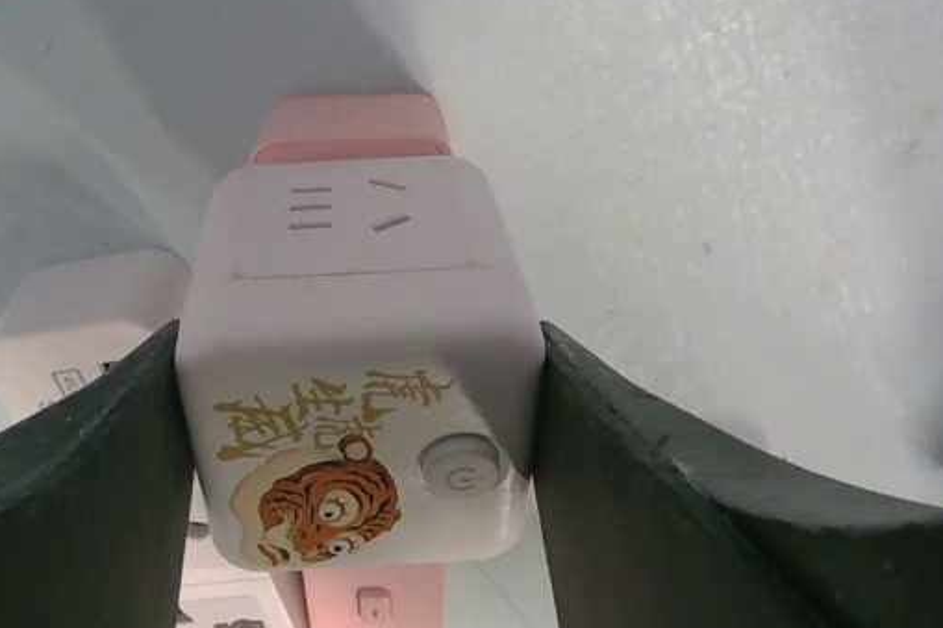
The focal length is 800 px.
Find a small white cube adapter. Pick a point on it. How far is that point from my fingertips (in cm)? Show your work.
Where the fingertips would meet: pixel (364, 337), depth ≈ 14.9 cm
Small white cube adapter: pixel (358, 349), depth ≈ 11.7 cm
Forward = object depth − fingertip depth = 11.7 − 14.9 = -3.2 cm
Right of the fingertips ≈ -0.1 cm
Down from the fingertips ≈ -0.2 cm
Distance = √(forward² + right² + down²) = √((-3.2)² + (-0.1)² + (-0.2)²) = 3.2 cm
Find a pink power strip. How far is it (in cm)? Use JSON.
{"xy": [375, 604], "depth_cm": 25.2}
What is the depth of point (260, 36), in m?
0.182
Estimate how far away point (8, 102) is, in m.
0.192
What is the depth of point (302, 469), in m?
0.126
